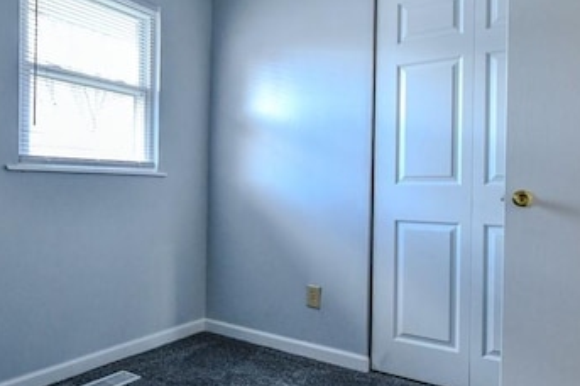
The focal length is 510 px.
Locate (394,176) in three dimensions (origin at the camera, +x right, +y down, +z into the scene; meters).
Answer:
(0.49, -0.08, 2.60)

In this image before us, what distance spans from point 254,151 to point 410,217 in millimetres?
946

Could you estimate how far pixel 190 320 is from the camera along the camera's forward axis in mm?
3028

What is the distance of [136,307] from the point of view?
2627 millimetres

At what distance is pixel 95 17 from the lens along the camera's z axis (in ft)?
7.75

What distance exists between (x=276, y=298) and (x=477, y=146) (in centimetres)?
130

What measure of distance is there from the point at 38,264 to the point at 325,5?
1.94 metres

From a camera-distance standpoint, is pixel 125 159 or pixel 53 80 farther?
pixel 125 159

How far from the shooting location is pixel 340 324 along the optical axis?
2.72 metres

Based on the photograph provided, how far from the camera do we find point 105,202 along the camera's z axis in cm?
242

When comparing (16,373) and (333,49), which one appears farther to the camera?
(333,49)

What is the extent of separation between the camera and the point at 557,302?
6.56 ft

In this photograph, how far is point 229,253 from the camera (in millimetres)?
3061

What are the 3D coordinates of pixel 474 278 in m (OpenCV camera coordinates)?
(0.79, 0.37, 2.42)

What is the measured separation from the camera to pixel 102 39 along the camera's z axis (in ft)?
7.83

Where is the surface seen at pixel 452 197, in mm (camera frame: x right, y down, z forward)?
(713, 17, 2462)

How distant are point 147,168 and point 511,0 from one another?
1.80 meters

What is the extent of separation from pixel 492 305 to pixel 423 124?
85 cm

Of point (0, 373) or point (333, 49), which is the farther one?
point (333, 49)

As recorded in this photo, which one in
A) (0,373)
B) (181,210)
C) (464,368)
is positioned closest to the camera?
(0,373)

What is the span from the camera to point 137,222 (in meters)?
2.63

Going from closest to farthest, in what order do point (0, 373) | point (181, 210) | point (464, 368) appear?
point (0, 373), point (464, 368), point (181, 210)

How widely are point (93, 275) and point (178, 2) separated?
5.24 feet
